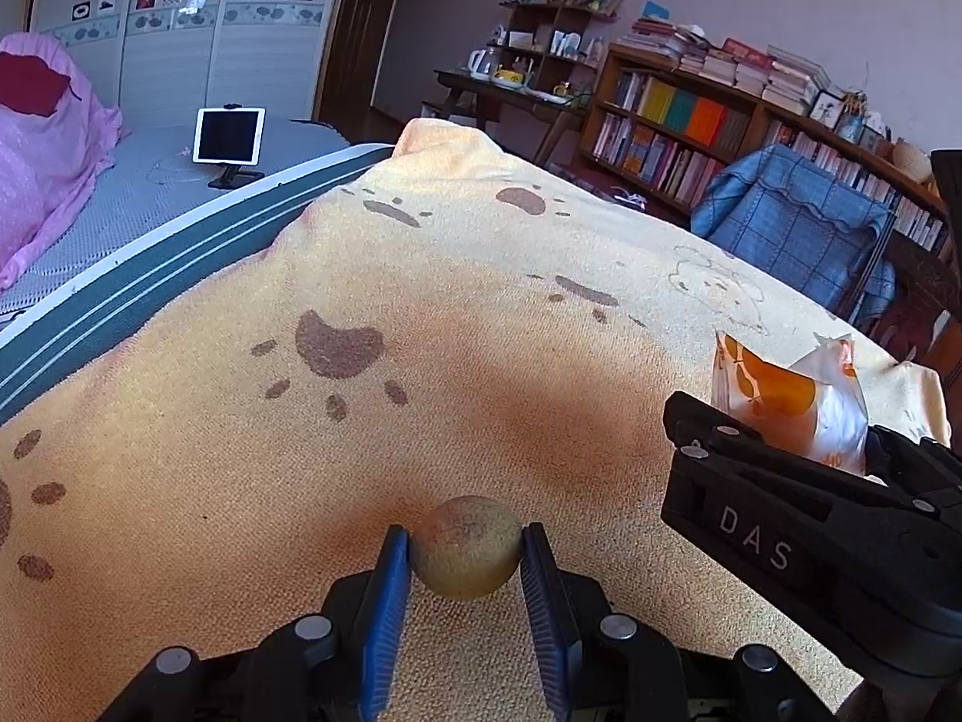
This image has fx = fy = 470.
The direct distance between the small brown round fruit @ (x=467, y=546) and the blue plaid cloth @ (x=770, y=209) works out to 1449 mm.
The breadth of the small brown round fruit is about 28 mm.
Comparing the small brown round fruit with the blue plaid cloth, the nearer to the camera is the small brown round fruit.
